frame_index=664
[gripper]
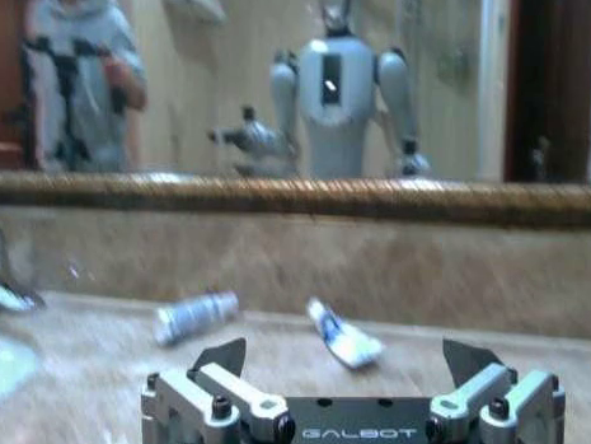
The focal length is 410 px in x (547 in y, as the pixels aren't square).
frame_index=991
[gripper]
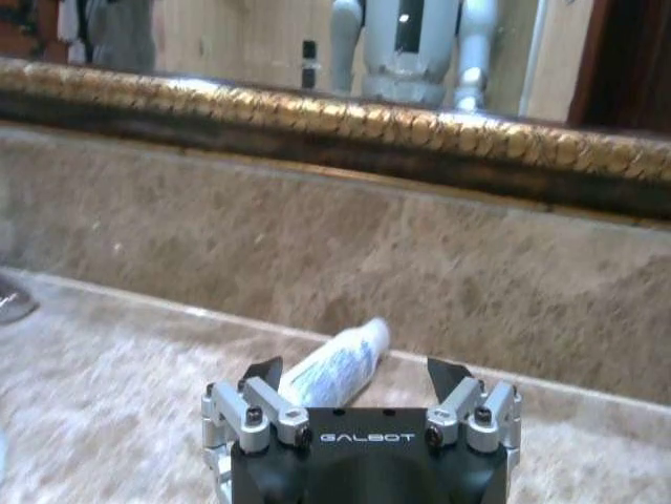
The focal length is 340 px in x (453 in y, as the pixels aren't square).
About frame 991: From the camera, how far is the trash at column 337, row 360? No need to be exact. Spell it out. Twenty-six centimetres
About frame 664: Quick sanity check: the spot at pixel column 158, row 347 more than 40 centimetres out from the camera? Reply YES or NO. YES
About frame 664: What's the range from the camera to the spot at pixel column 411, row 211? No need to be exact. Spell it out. Sixty-three centimetres
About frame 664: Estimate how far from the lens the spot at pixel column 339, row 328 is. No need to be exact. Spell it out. Sixty-two centimetres
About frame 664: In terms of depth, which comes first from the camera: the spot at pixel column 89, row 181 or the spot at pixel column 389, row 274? The spot at pixel column 389, row 274
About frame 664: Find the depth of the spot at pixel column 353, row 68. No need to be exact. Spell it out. One hundred thirty-six centimetres
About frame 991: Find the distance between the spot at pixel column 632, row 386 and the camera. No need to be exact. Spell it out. Thirty-two centimetres
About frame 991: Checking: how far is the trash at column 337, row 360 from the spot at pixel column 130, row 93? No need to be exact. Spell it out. Twenty-six centimetres
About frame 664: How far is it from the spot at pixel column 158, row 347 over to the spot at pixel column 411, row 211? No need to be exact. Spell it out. Forty-one centimetres
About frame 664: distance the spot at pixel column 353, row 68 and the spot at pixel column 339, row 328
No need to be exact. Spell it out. Ninety centimetres
